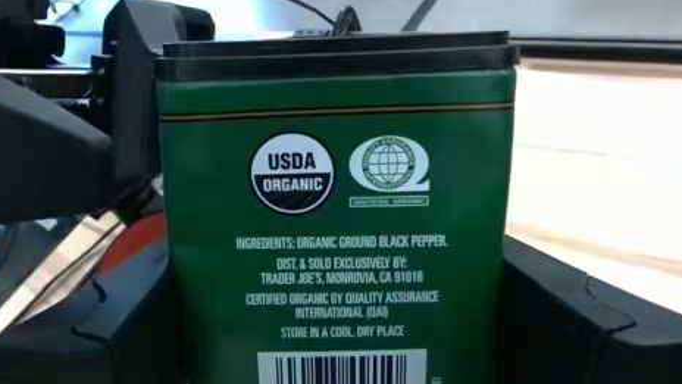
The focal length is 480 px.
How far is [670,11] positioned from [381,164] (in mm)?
2201

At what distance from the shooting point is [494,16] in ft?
6.975

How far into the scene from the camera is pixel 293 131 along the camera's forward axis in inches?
2.85

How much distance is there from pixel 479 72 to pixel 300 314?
47 mm

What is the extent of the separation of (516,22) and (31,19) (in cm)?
218.8

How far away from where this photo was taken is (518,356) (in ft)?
0.289

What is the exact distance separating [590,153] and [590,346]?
1.451ft

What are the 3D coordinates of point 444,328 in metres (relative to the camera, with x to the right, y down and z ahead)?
(0.017, 0.023, 0.083)

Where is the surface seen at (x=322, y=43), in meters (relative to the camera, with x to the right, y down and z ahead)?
(-0.003, -0.022, 0.071)

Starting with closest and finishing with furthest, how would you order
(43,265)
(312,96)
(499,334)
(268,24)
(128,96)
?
(312,96) < (499,334) < (128,96) < (43,265) < (268,24)

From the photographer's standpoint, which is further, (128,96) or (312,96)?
(128,96)

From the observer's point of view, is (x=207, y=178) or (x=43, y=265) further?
(x=43, y=265)

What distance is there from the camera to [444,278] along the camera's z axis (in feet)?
0.266

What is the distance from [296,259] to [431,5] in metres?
2.497

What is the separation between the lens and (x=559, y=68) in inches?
21.57

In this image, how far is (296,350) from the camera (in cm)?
8.2

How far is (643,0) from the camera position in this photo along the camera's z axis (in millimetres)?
1896

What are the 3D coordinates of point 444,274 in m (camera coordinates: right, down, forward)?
(0.017, 0.013, 0.081)

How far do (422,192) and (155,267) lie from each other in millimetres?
46

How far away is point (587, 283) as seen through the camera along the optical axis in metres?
0.081

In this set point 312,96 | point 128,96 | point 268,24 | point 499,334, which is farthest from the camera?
point 268,24

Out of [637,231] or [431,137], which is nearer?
[431,137]

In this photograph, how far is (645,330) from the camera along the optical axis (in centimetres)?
6.7
